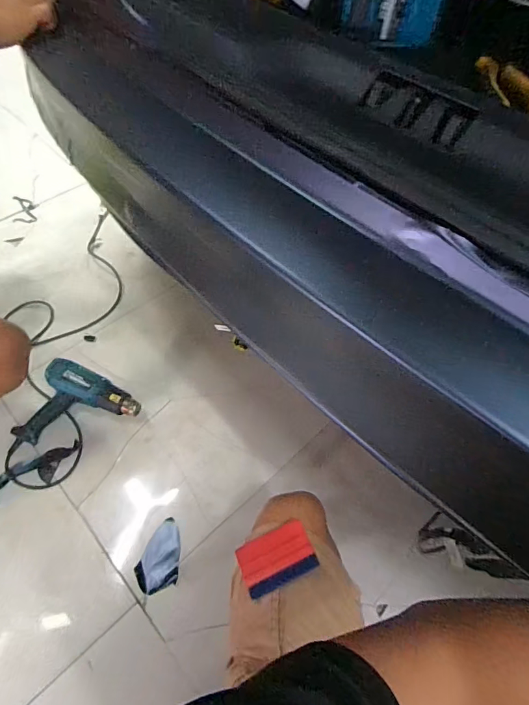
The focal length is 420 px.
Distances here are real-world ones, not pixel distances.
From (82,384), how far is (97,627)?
49.4 centimetres

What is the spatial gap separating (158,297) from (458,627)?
3.484 feet

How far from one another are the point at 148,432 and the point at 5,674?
1.582ft

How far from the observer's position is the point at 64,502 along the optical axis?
0.879 meters

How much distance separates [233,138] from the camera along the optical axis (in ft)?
1.342

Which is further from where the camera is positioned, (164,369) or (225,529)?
(164,369)

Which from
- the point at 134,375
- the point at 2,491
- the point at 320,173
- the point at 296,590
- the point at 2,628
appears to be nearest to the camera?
the point at 320,173

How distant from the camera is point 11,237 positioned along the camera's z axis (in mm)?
1307

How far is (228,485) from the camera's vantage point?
91.8cm

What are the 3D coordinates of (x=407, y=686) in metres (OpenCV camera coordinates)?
(0.085, 0.198, 0.249)

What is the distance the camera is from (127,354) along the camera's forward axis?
1.108 metres

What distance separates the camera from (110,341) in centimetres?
113.0

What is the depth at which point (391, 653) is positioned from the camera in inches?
10.21

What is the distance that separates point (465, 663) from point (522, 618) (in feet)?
0.151

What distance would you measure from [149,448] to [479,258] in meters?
0.831

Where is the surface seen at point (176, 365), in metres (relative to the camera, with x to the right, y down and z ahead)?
(-0.228, 0.035, 1.091)

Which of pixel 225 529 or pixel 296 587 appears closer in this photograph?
pixel 296 587

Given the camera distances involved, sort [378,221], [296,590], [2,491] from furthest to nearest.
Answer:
[2,491] → [296,590] → [378,221]

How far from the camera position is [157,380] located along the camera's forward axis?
1.069 metres

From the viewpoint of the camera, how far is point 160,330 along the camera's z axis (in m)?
1.141

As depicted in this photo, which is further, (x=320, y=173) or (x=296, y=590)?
(x=296, y=590)

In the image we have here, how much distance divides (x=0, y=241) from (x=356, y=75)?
1.258 metres

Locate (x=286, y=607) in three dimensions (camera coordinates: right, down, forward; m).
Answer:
(0.028, 0.323, 0.531)
